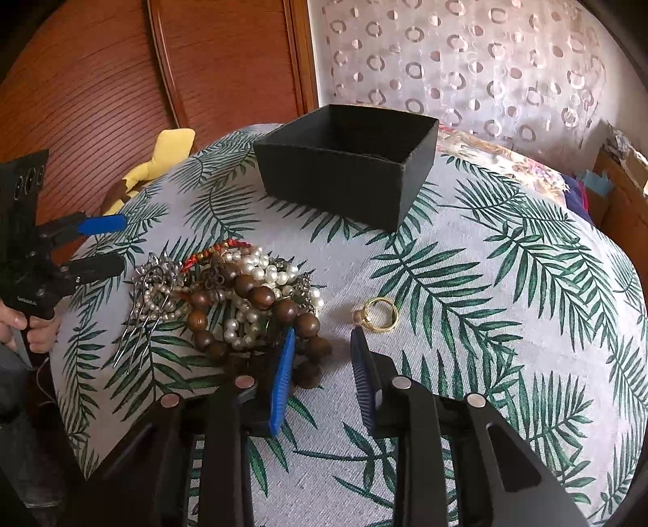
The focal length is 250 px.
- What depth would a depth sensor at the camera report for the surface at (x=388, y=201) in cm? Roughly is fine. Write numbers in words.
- Sixteen centimetres
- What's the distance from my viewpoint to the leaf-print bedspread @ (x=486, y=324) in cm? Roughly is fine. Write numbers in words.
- Twelve centimetres
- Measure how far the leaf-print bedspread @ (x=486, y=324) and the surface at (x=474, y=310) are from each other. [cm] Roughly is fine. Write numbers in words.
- One centimetre
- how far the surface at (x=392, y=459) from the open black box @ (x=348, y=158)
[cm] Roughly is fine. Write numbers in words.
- Seventeen centimetres
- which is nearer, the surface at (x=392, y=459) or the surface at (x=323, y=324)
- The surface at (x=392, y=459)
